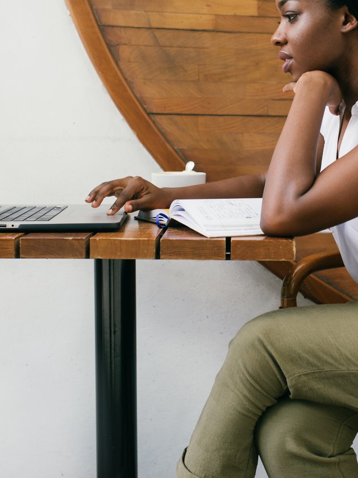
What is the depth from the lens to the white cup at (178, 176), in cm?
155.9
